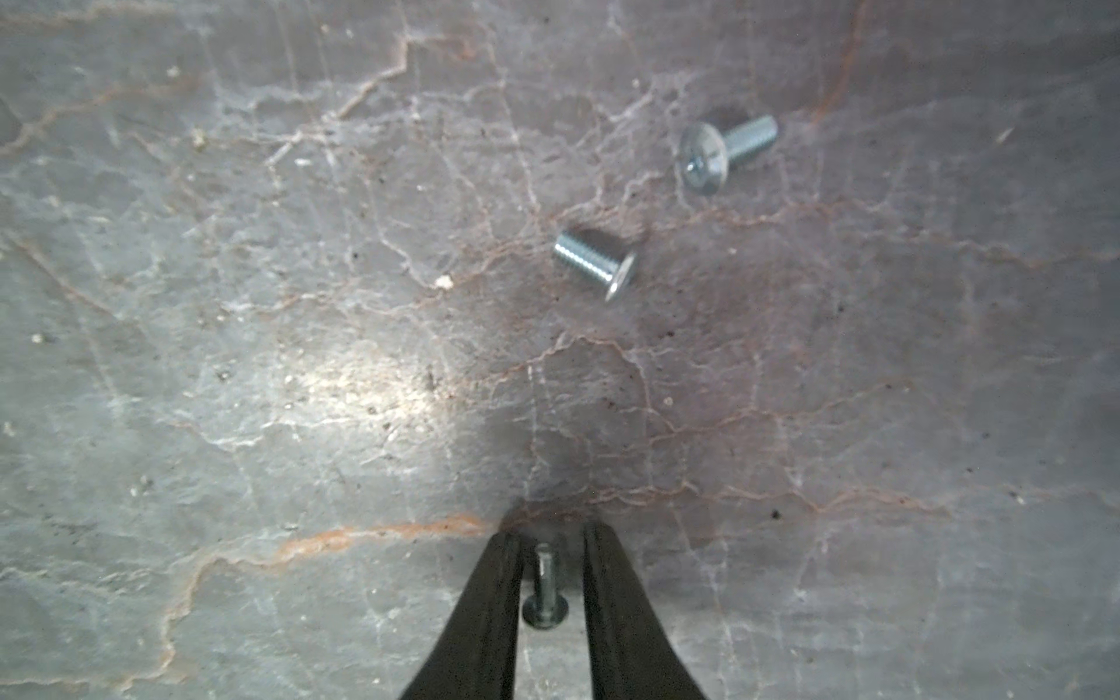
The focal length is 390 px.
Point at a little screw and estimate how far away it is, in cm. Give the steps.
Pixel: (546, 606)
Edges: (541, 629), (555, 559)
Span in pixels = sqrt((555 - 541)^2 + (629 - 559)^2) = 71 px
True span: about 1.7 cm
Depth = focal length * true span / span in pixels = 390 * 1.7 / 71 = 9.3 cm
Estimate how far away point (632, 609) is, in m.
0.071
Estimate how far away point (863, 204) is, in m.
0.077
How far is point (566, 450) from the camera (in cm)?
9.1
